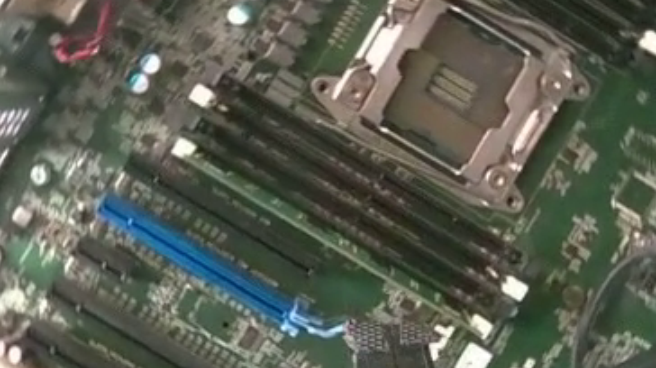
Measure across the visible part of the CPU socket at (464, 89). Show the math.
Physical span ≈ 8.5 cm
Endpoints: (369, 34), (542, 134)
Span in the image = √((542 - 369)² + (134 - 34)²) = 200 px
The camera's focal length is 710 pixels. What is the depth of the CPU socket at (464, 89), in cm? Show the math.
Distance = focal length × physical span / span in the image = 710 × 8.5 / 200 = 30.2 cm
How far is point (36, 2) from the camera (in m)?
0.285
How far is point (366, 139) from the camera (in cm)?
30.5
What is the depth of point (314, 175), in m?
0.305
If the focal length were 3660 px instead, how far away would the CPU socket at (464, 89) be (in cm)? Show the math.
Distance = focal length × physical span / span in the image = 3660 × 8.5 / 200 = 155.6 cm
